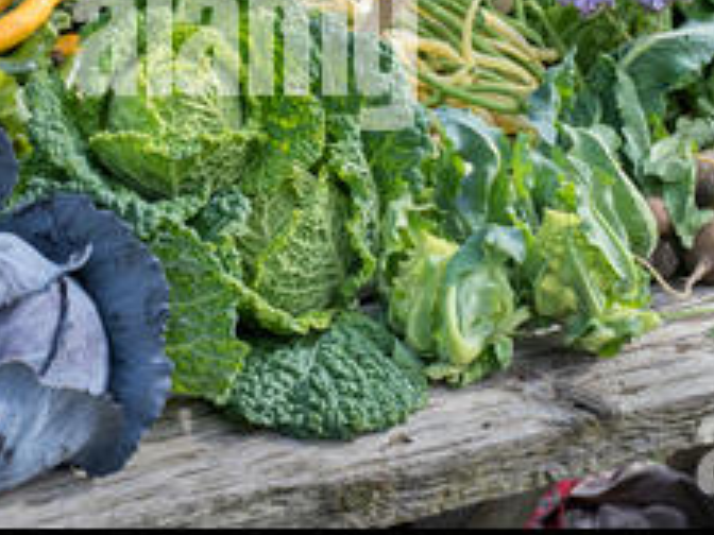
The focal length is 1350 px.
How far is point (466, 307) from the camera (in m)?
1.71
